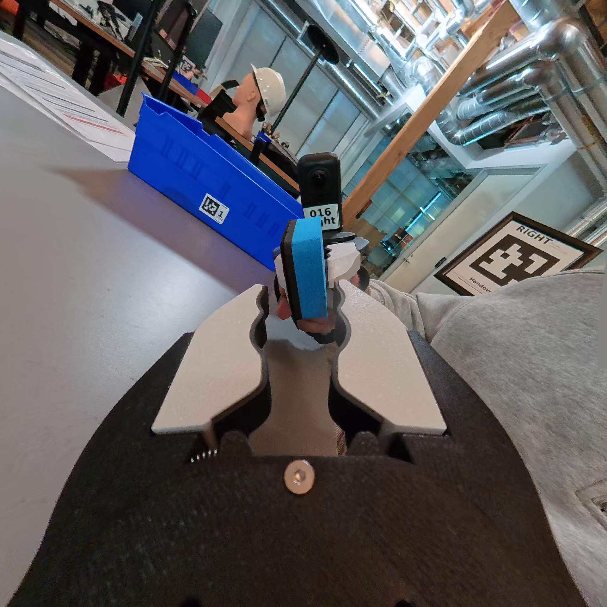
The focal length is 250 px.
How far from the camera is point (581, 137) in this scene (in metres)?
2.08

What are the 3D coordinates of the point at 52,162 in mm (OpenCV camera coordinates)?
(-268, -150, 271)

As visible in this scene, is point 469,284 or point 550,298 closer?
point 550,298

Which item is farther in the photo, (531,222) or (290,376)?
(531,222)

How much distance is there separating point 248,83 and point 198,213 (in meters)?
1.52

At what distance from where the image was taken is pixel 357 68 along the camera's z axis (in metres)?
4.45

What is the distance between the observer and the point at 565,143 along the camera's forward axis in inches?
97.86

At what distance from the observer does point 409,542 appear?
0.04 metres

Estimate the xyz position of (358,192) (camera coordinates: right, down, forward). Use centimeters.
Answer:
(58.5, -117.5, 270.1)

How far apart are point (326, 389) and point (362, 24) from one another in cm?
518.5

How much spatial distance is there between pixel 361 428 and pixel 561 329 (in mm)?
303

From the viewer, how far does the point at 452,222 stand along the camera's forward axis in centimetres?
347.9

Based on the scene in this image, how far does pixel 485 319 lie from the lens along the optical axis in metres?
0.32

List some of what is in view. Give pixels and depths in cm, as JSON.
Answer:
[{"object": "grey table", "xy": [82, 295], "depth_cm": 17.9}, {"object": "blue bin", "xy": [203, 177], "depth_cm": 37.5}]

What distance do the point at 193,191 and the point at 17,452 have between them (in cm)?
36.7

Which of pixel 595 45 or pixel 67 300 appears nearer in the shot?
pixel 67 300

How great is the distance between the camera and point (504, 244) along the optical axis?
78.3cm

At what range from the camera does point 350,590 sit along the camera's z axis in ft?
0.12
